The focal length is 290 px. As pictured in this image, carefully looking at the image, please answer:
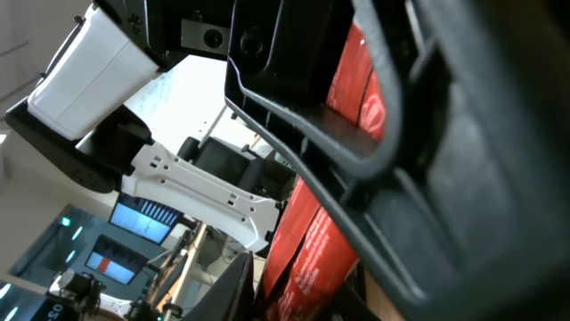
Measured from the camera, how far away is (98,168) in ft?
1.03

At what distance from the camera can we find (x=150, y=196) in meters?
0.35

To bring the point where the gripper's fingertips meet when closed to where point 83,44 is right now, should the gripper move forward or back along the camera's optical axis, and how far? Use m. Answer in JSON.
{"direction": "forward", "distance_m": 0.109}

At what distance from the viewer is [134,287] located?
7.053 ft

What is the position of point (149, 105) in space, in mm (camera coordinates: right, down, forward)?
(-1391, -563, 3008)

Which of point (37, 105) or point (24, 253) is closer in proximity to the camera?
point (37, 105)

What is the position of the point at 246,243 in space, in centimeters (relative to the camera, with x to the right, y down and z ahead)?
(-4.8, 11.2, 38.4)

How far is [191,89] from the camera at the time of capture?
2919 mm

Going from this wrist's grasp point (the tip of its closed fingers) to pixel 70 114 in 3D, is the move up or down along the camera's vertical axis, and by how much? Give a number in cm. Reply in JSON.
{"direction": "up", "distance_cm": 7.6}

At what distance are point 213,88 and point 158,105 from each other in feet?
2.03

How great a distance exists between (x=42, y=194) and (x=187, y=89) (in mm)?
2209

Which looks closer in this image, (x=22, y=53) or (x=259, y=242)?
(x=259, y=242)

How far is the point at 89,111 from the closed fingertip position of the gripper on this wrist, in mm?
248

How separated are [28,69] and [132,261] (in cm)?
227.2

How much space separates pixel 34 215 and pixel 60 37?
2.06 m

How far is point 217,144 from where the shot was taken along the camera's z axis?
3.06 metres

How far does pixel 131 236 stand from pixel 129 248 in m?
0.09

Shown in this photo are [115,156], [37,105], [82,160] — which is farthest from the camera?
[115,156]

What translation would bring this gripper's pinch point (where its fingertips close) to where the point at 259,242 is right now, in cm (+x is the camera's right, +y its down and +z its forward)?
(-2.9, 7.2, 27.4)

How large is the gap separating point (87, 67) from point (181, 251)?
5.937ft

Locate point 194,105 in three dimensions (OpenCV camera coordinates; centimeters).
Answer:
(-91.1, -56.0, 300.0)

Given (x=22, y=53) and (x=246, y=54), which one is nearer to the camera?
(x=246, y=54)

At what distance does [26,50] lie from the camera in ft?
8.83

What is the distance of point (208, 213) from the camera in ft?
1.20

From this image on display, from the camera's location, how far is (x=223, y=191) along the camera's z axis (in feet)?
1.23

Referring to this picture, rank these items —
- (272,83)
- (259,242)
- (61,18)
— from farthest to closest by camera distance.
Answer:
(61,18) → (259,242) → (272,83)

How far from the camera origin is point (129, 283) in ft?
7.00
